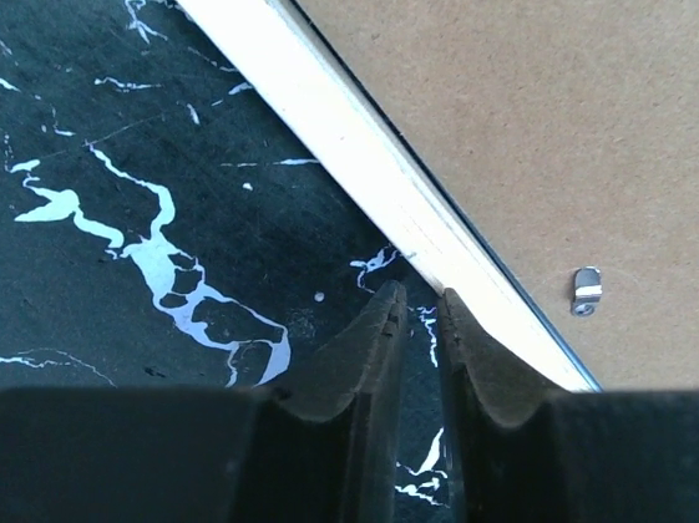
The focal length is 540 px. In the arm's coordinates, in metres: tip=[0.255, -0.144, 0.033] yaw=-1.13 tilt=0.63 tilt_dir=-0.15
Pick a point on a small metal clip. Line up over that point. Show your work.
Small metal clip: pixel (586, 279)
Going straight down, the gripper lands at: (397, 267)
Gap right in the picture ≈ 0.064 m
Gap up in the picture ≈ -0.012 m
Picture right, in the arm's axes = (cos(yaw), sin(yaw)) = (cos(-1.13), sin(-1.13)) = (0.427, -0.904)
Picture up, in the arm's axes = (-sin(yaw), cos(yaw)) = (0.904, 0.427)
Move = gap right · picture right + gap up · picture up = 0.064 · (0.427, -0.904) + (-0.012) · (0.904, 0.427) = (0.016, -0.063) m
Goal = tip + move = (0.255, -0.144) + (0.016, -0.063) = (0.271, -0.207) m
Length of the move = √(0.016² + (-0.063)²) = 0.065 m
Lined up already (within 0.02 m)? 0.065 ≥ 0.02, so no
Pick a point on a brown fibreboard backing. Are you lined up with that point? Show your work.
Brown fibreboard backing: pixel (673, 98)
Going straight down, the gripper lands at: (397, 267)
Gap right in the picture ≈ 0.078 m
Gap up in the picture ≈ 0.050 m
Picture right, in the arm's axes = (cos(yaw), sin(yaw)) = (cos(-1.13), sin(-1.13)) = (0.427, -0.904)
Picture up, in the arm's axes = (-sin(yaw), cos(yaw)) = (0.904, 0.427)
Move = gap right · picture right + gap up · picture up = 0.078 · (0.427, -0.904) + 0.050 · (0.904, 0.427) = (0.079, -0.049) m
Goal = tip + move = (0.255, -0.144) + (0.079, -0.049) = (0.334, -0.193) m
Length of the move = √(0.079² + (-0.049)²) = 0.093 m
Lined up (within 0.02 m)? 0.093 ≥ 0.02, so no
